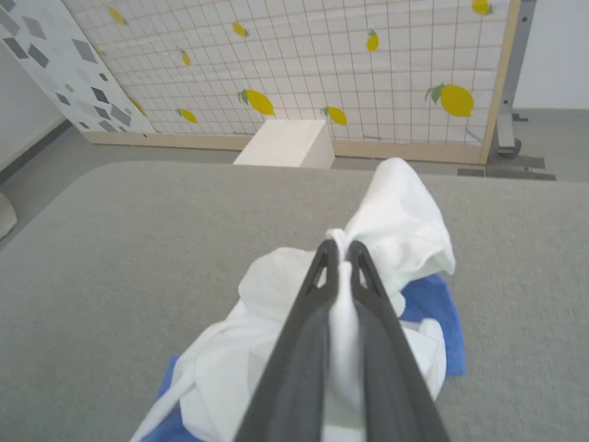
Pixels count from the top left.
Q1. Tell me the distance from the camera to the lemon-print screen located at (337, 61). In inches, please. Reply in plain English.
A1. I'd say 30.0 inches.

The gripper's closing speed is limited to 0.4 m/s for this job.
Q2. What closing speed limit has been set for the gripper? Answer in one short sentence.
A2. The gripper's closing speed is limited to 0.4 m/s.

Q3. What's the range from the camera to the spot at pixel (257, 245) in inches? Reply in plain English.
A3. 14.5 inches.

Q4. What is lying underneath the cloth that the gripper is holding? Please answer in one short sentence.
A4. A blue piece of material is lying underneath the cloth.

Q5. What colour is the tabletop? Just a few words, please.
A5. Grey

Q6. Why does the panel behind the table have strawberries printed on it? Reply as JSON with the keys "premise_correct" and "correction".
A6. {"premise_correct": false, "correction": "The panel is printed with yellow lemons, not strawberries."}

